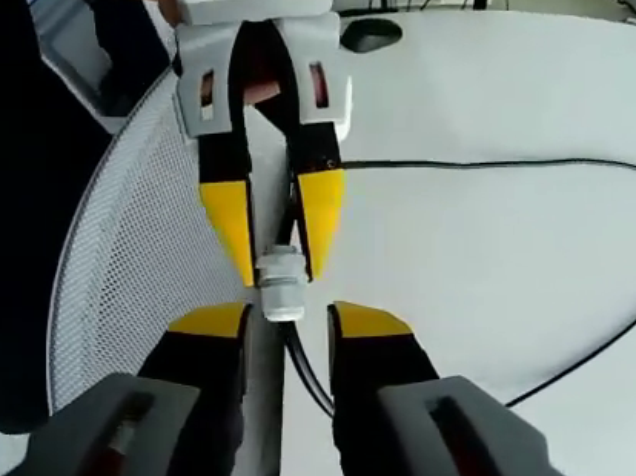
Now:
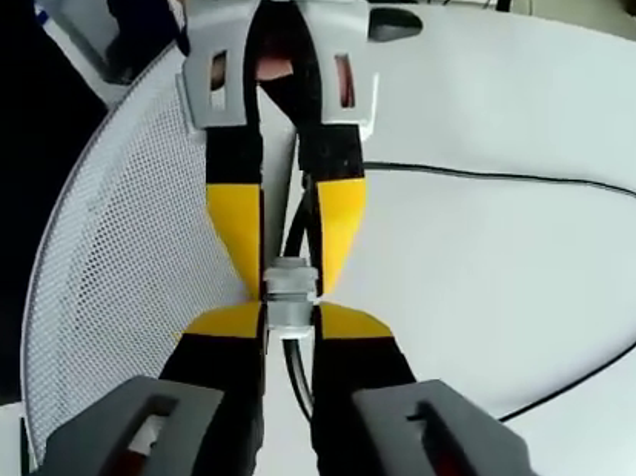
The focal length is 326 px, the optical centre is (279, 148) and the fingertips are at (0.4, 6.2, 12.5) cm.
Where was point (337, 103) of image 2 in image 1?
[312, 105]
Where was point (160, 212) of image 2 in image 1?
[170, 227]
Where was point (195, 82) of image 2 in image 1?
[188, 99]
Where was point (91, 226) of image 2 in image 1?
[105, 246]
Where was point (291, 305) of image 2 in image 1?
[283, 288]
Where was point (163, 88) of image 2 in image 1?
[163, 110]
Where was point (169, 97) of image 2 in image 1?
[169, 118]
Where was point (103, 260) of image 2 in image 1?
[120, 277]
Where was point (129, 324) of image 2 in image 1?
[149, 337]
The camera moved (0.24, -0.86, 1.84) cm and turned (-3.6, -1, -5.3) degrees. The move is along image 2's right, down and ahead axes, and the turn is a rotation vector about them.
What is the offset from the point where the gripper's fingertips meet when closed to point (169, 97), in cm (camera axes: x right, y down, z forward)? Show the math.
Same point in image 1: (169, 118)
Lens distortion: small
With the camera's turn undone = (169, 118) rotated by (3.6, 1, 5.3) degrees = (179, 88)
Parallax in x = 179 - 169 = 10 px
Pixels from centre = 179 - 279 = -100 px
Depth = (focal length * move right - pixels from centre * move ahead) / parallax = (326 * 0.24 - (-100) * 1.84) / 10 = (78.24 - (-184)) / 10 = 262.24 / 10 = 26.2 cm
Right of the camera ≈ -9.3 cm
Down from the camera ≈ -4.3 cm
Offset = (right, down, depth) - fingertips = (-9.3, -4.3, 26.2) - (0.4, 6.2, 12.5) = (-9.7, -10.5, 13.7) cm
Between the fingers? no
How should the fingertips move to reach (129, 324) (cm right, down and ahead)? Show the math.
Same point in image 1: (149, 337)
Lens distortion: too large to triangulate
Estimated depth ≈ 19.8 cm
Right of the camera ≈ -11.1 cm
Down from the camera ≈ 13.1 cm
Offset = (right, down, depth) - fingertips = (-11.1, 13.1, 19.8) - (0.4, 6.2, 12.5) = (-11.5, 6.9, 7.3) cm
Between the fingers? no
